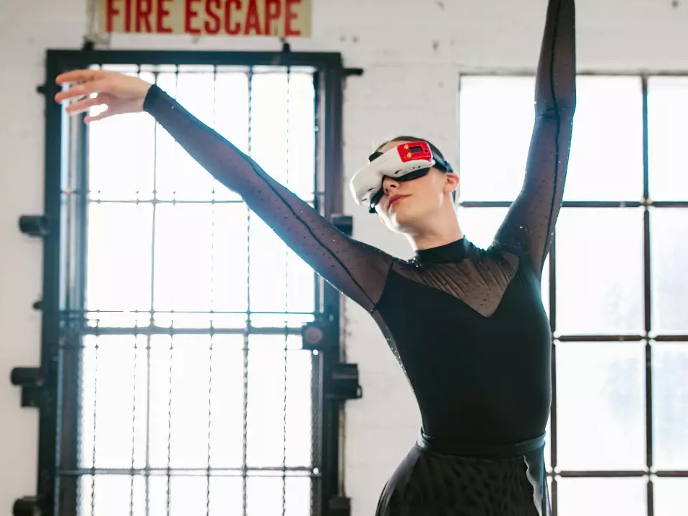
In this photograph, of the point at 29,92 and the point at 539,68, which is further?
the point at 29,92

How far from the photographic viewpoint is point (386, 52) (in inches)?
64.1

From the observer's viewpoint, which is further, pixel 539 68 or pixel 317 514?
pixel 317 514

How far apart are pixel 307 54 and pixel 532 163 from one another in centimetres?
80

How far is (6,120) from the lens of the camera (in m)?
1.60

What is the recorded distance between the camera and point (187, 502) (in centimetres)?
166

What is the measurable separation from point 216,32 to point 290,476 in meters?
1.33

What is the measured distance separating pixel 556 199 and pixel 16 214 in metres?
1.46

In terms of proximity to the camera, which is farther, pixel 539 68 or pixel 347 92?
pixel 347 92

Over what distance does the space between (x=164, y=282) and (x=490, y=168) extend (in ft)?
3.56

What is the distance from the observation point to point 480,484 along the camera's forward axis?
0.93 m

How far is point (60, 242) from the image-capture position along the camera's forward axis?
157 cm

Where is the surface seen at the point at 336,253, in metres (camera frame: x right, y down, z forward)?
(-0.01, -0.01, 0.99)

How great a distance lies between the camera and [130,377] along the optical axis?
1677 mm

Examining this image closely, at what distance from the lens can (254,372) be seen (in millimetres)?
1684

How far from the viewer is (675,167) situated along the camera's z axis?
1796mm

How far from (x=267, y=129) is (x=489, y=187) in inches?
28.5

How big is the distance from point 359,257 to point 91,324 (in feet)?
3.45

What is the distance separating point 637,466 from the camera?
68.4 inches

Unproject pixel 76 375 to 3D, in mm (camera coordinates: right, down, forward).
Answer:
(-811, 357, 1648)

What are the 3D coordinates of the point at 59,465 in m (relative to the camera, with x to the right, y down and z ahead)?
(-0.83, 0.60, 1.57)
